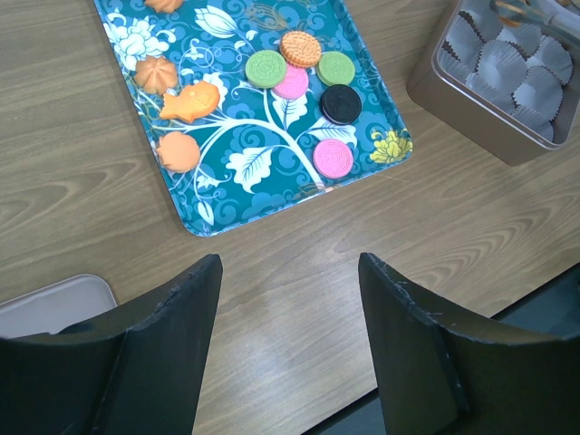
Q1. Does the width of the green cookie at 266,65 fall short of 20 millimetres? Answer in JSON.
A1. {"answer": false}

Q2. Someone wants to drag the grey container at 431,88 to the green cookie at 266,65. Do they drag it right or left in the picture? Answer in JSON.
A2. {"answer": "left"}

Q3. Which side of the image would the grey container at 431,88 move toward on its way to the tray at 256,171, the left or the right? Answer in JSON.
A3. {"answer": "left"}

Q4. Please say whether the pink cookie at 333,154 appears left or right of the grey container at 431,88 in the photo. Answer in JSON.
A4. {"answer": "left"}

